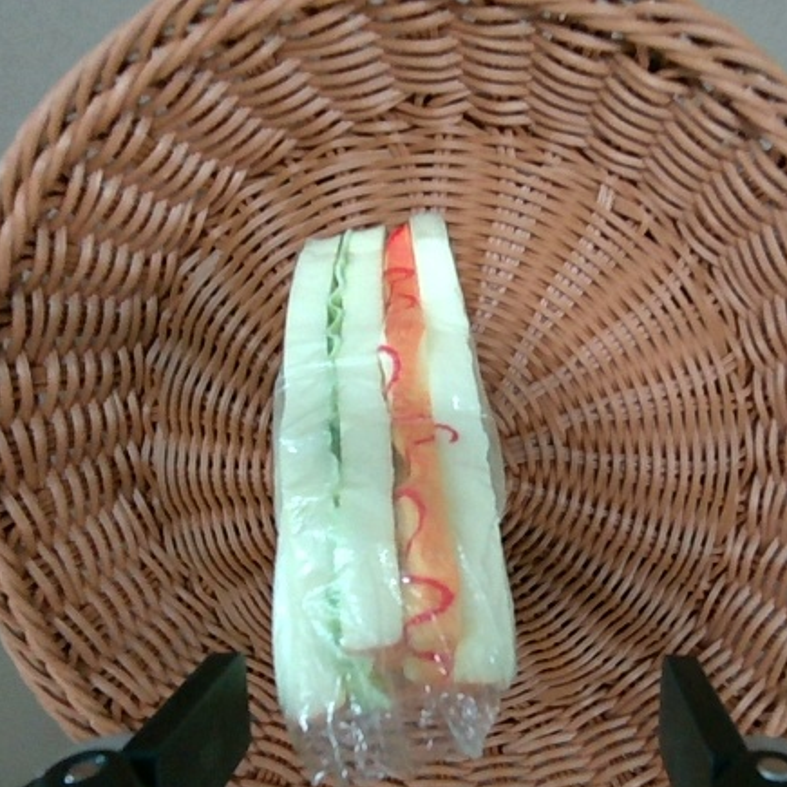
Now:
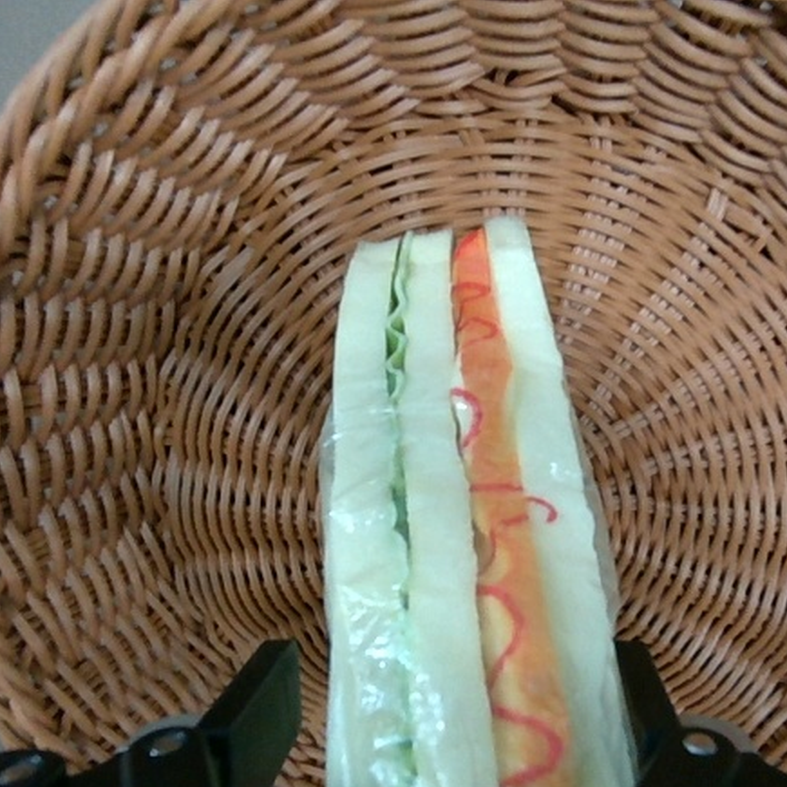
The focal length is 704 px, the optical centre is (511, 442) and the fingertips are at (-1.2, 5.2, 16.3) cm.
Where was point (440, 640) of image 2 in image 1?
[361, 522]
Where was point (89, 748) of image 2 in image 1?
[93, 677]
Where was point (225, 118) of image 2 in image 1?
[192, 141]
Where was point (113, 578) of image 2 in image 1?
[110, 535]
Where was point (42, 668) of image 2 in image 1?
[52, 608]
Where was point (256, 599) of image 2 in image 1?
[233, 552]
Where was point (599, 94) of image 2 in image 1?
[501, 111]
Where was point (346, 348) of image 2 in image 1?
[295, 320]
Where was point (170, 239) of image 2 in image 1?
[151, 243]
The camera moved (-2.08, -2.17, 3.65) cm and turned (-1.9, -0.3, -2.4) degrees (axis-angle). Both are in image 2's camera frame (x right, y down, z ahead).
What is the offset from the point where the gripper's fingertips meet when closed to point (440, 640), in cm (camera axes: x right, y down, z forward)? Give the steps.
In image 1: (361, 522)
Lens distortion: small
With the camera's turn undone = (361, 522) rotated by (1.9, 0.3, 2.4) degrees = (363, 492)
Parallax in y = 492 - 640 = -148 px
Pixels from centre = 492 - 442 = 50 px
Depth = (focal length * move down - pixels from centre * move ahead) / parallax = (704 * (-2.17) - 50 * 3.65) / (-148) = (-1527.68 - 182.5) / (-148) = -1710.18 / (-148) = 11.6 cm
Right of the camera = (x - centre x) * depth / focal length = (440 - 511) * 11.6 / 704 = -1.2 cm
Down from the camera = (y - centre y) * depth / focal length = (640 - 442) * 11.6 / 704 = 3.3 cm
Offset = (right, down, depth) - fingertips = (-1.2, 3.3, 11.6) - (-1.2, 5.2, 16.3) = (0.0, -1.9, -4.7) cm
Between the fingers? no
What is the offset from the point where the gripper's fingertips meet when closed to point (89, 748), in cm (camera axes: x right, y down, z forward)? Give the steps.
In image 1: (93, 677)
Lens distortion: small
With the camera's turn undone = (93, 677) rotated by (1.9, 0.3, 2.4) degrees = (93, 633)
Parallax in y = 633 - 748 = -115 px
Pixels from centre = 633 - 442 = 191 px
Depth = (focal length * move down - pixels from centre * move ahead) / parallax = (704 * (-2.17) - 191 * 3.65) / (-115) = (-1527.68 - 697.15) / (-115) = -2224.83 / (-115) = 19.3 cm
Right of the camera = (x - centre x) * depth / focal length = (89 - 511) * 19.3 / 704 = -11.6 cm
Down from the camera = (y - centre y) * depth / focal length = (748 - 442) * 19.3 / 704 = 8.4 cm
Offset = (right, down, depth) - fingertips = (-11.6, 8.4, 19.3) - (-1.2, 5.2, 16.3) = (-10.4, 3.2, 3.0) cm
Between the fingers? no
